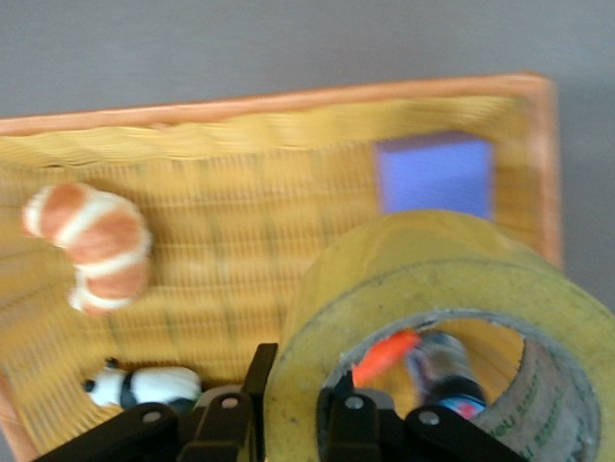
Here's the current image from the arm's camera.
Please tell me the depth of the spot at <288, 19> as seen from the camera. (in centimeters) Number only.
30.1
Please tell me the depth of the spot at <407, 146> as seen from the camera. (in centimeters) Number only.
26.8
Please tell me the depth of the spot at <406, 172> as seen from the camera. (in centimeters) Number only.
25.9
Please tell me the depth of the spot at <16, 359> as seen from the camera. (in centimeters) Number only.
33.9
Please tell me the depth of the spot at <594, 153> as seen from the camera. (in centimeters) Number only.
31.5
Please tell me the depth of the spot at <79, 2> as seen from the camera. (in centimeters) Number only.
30.6
